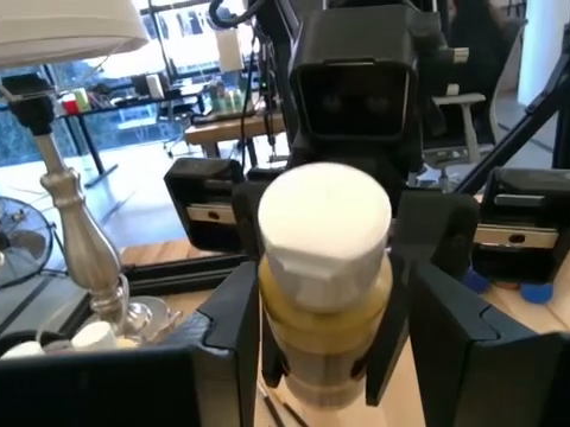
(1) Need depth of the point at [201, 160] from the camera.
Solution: 19.1 cm
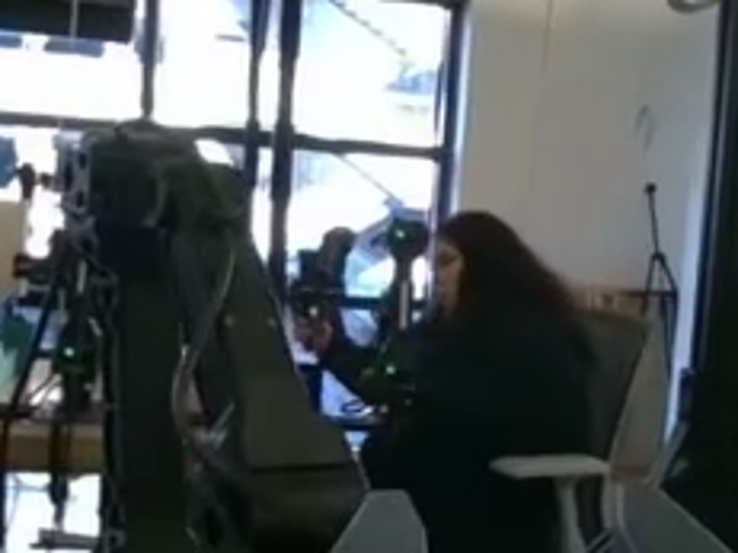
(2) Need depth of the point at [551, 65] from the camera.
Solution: 457.7 cm
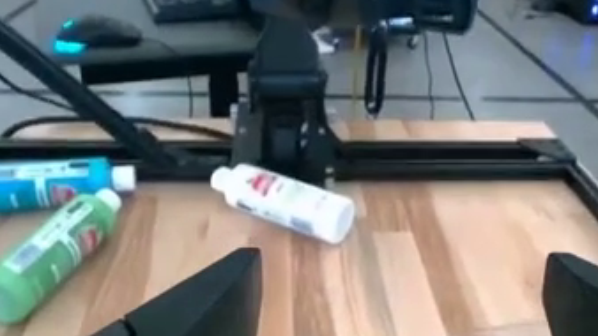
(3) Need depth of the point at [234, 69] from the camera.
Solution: 97.7 cm
